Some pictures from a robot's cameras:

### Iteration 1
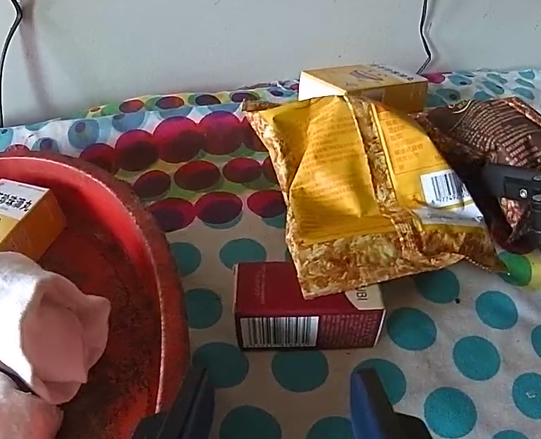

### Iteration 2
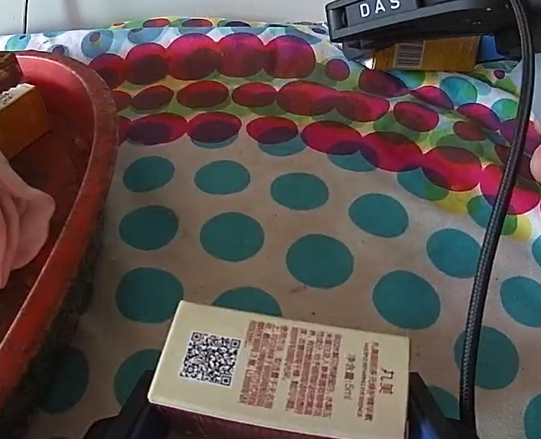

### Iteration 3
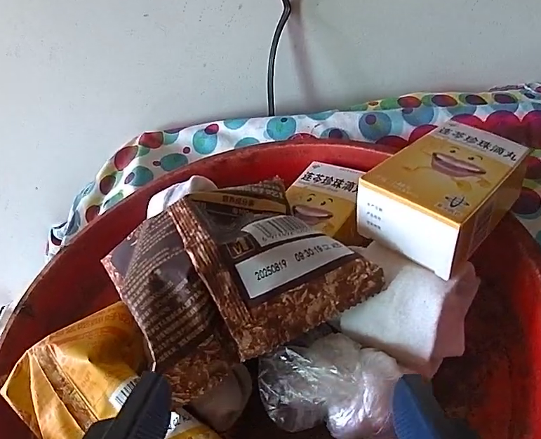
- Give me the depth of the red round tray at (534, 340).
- Approx. 0.169 metres.
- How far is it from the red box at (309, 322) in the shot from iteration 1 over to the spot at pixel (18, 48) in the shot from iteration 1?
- Approx. 0.317 metres.
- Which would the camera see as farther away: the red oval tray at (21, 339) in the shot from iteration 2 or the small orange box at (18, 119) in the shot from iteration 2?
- The small orange box.
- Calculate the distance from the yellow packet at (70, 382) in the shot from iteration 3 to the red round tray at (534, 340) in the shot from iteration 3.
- Approx. 0.226 metres.
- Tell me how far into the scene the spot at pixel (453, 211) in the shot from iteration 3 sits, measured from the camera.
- Approx. 0.164 metres.
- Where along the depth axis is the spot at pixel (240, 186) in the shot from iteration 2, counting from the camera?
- Approx. 0.187 metres.
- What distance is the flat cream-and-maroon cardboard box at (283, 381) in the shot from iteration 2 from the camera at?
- Approx. 0.095 metres.
